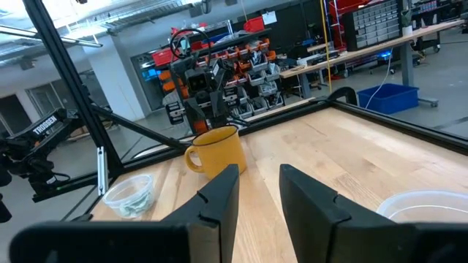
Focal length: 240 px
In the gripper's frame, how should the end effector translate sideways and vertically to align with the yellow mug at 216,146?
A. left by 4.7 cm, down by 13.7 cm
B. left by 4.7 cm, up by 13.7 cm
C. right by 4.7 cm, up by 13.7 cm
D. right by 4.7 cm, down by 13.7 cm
A. left by 4.7 cm, down by 13.7 cm
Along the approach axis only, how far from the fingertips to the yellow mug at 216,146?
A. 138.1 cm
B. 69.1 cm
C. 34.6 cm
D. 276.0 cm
C. 34.6 cm
